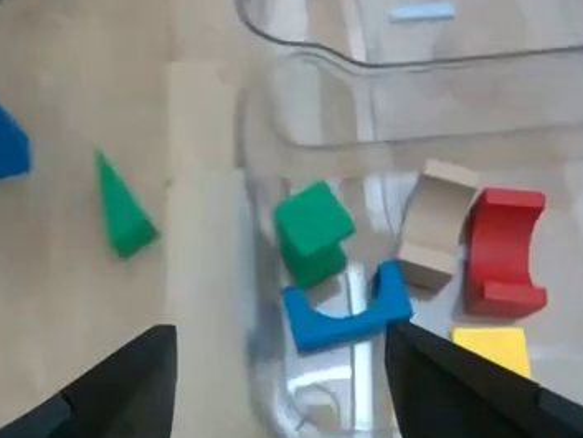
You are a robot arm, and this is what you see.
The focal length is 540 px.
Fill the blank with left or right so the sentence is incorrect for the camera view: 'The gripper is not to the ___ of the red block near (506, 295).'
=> Left.
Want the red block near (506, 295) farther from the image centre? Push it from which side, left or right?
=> Left.
